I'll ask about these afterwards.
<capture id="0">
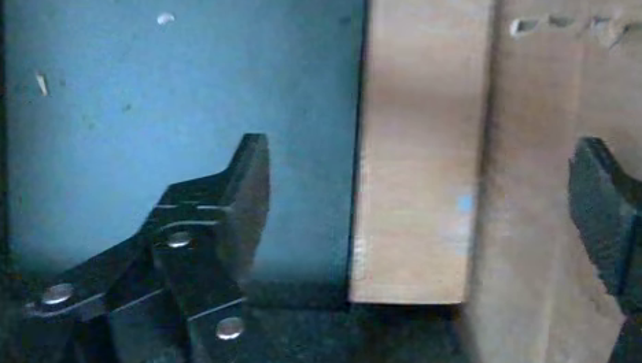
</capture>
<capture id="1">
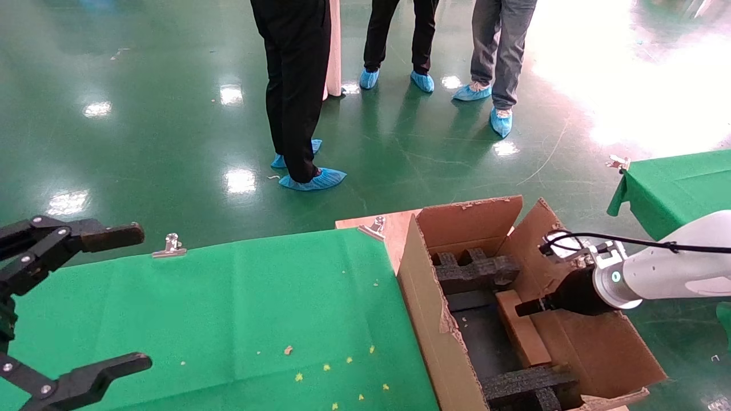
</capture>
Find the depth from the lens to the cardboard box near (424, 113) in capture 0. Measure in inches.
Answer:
9.8 inches
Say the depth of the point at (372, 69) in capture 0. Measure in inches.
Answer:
9.6 inches
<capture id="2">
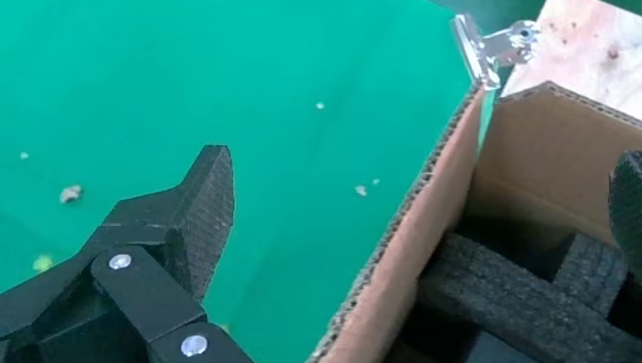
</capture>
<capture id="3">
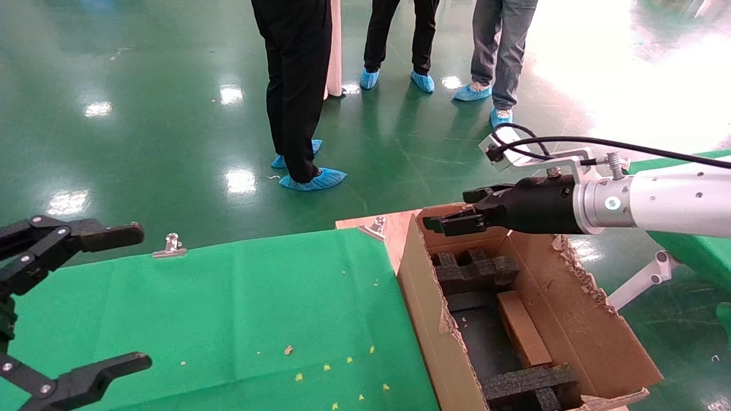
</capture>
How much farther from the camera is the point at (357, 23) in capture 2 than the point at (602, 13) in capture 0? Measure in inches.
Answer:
14.3 inches
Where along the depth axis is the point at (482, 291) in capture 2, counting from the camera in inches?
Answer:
15.4 inches
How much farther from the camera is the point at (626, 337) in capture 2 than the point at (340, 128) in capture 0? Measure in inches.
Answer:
2.8 inches
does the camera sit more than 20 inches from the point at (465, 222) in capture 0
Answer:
No
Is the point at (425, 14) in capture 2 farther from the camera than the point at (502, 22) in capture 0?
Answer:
Yes
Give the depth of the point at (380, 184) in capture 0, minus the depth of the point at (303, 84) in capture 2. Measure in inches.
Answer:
-10.3 inches
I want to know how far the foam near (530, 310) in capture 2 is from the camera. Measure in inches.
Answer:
15.1 inches
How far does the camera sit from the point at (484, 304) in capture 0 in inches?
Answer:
9.9 inches
